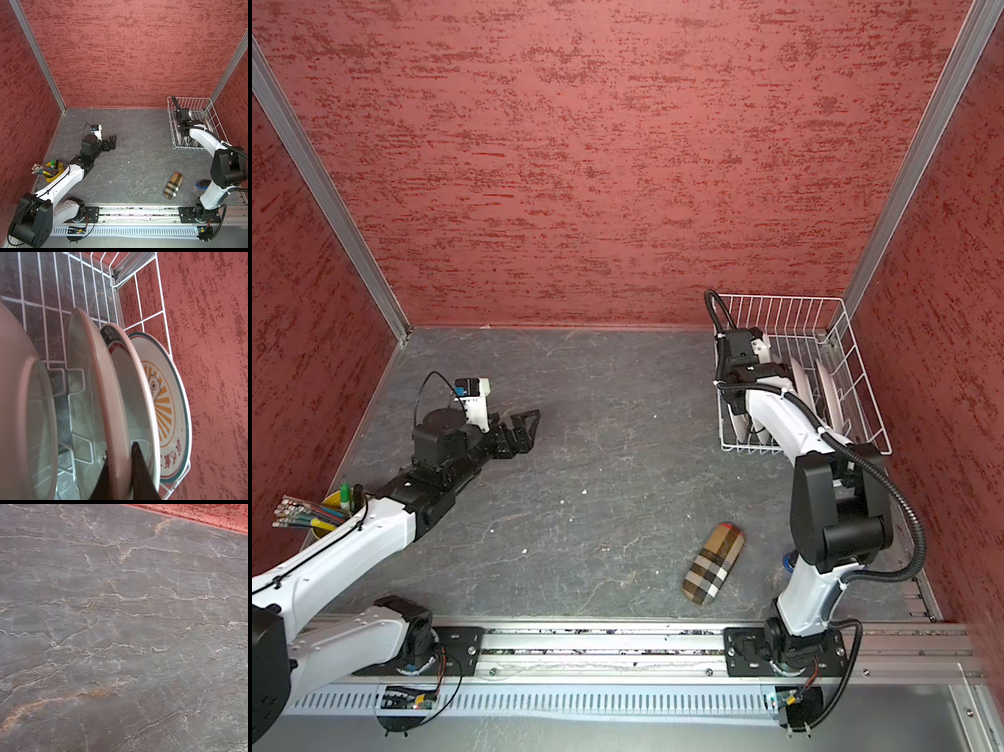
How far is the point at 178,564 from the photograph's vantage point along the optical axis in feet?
1.383

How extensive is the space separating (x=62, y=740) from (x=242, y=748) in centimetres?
14.3

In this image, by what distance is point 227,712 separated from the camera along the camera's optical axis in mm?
307

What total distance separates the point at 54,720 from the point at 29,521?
0.708 ft

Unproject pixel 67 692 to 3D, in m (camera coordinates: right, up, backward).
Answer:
(-0.040, -0.049, -0.308)

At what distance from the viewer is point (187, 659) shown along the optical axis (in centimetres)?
34.0

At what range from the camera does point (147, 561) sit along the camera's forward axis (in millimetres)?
416

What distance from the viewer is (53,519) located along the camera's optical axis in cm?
43.3

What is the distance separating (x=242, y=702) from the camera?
12.44 inches

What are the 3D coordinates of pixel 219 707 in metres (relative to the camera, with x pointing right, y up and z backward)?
(0.086, -0.069, -0.311)

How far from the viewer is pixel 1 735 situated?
28.4cm

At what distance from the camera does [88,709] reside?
11.80 inches

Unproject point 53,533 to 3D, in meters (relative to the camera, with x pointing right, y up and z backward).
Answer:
(-0.065, 0.091, -0.419)

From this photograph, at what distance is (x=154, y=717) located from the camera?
300 mm
